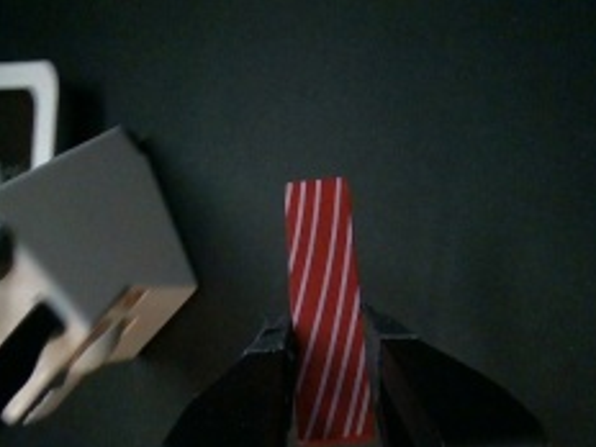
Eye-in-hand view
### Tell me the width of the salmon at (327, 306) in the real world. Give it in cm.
Something like 2.3 centimetres.

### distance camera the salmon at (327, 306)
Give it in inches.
Estimated at 5.2 inches.

